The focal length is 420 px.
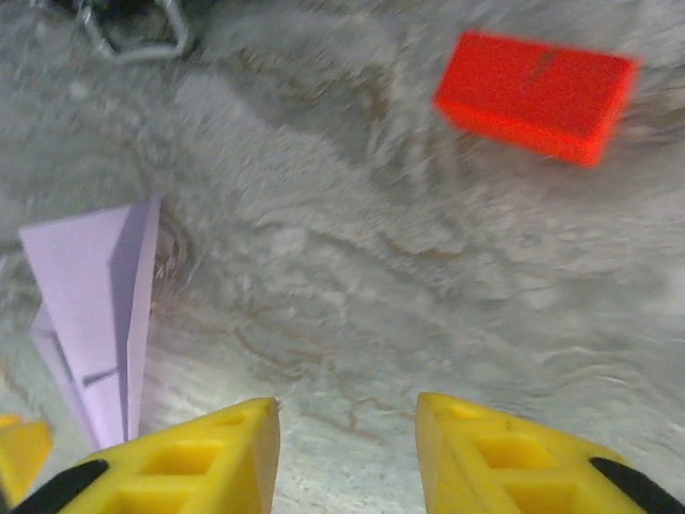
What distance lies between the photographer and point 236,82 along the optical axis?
259 millimetres

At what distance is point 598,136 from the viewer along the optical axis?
0.133 m

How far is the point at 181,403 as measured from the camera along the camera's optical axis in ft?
0.853

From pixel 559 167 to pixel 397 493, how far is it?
155 millimetres

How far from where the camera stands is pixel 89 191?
13.20 inches

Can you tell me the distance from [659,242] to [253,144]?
0.668 feet

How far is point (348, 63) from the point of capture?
8.58 inches

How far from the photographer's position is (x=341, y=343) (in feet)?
0.676

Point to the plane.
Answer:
[96, 311]

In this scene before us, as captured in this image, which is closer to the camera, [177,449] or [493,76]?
[177,449]

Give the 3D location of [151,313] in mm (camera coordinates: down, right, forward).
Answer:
(38, -131, 282)

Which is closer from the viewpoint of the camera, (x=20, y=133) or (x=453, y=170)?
(x=453, y=170)

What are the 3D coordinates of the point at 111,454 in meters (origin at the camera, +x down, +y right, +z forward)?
(0.032, -0.037, 0.067)

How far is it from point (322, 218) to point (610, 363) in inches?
5.51

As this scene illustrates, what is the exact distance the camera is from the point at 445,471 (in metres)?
0.071

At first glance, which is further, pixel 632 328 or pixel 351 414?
pixel 351 414

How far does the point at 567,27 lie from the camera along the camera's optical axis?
0.166 meters

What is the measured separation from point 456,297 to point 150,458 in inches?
5.48
